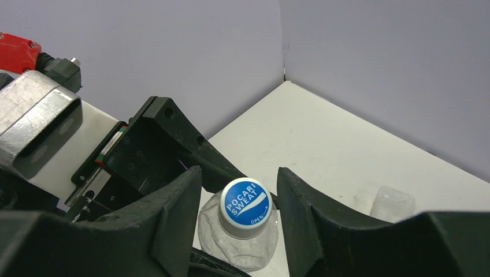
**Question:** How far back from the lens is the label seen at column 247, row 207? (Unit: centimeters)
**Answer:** Maybe 13.9cm.

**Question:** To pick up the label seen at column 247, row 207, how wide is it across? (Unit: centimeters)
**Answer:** I'd put it at 2.4cm.

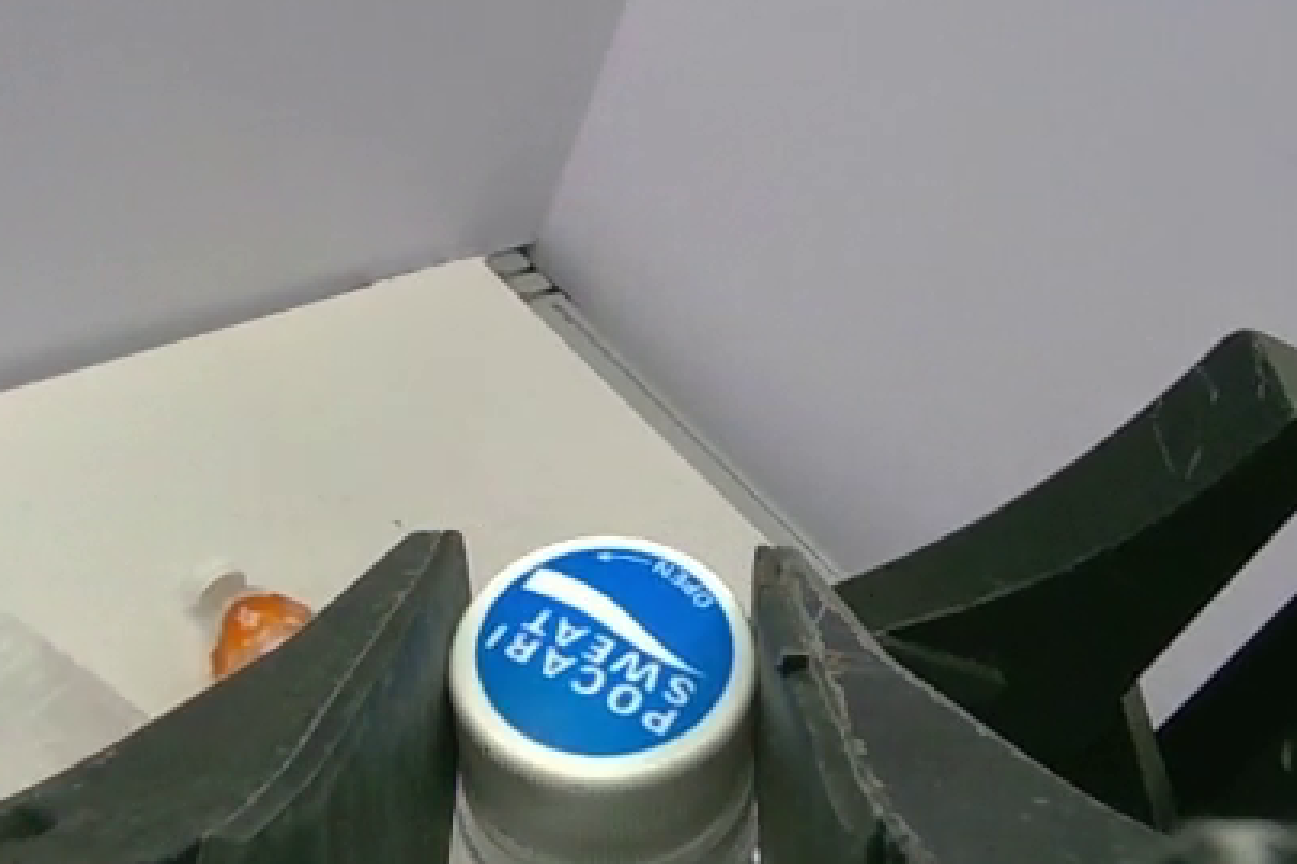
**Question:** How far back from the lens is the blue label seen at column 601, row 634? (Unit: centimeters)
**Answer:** Maybe 12.9cm.

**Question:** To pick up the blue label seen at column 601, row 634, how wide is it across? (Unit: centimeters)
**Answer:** I'd put it at 2.4cm.

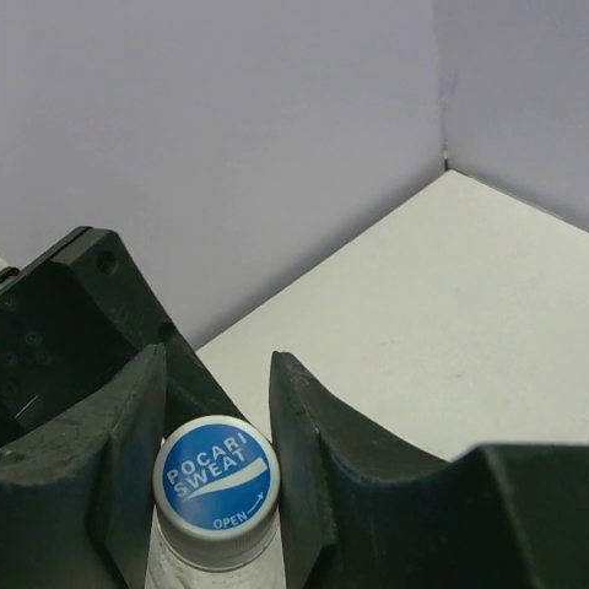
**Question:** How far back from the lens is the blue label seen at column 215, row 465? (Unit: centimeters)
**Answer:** Maybe 12.1cm.

